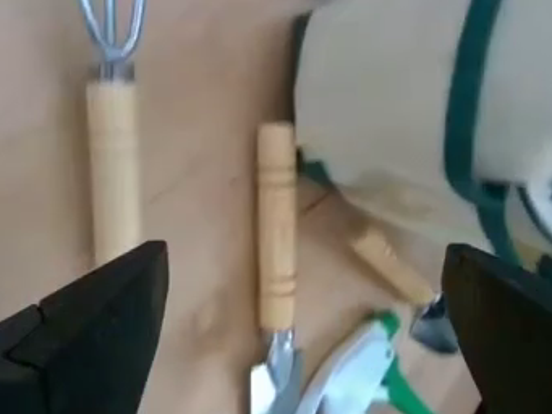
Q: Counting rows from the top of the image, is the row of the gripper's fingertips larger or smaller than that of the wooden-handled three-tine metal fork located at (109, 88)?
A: The row number is larger for the gripper's fingertips.
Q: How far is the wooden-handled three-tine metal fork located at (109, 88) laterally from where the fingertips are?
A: Looks like 6.1 cm to the left.
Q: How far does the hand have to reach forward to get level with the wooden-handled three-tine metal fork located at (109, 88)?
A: Looks like 8.3 cm.
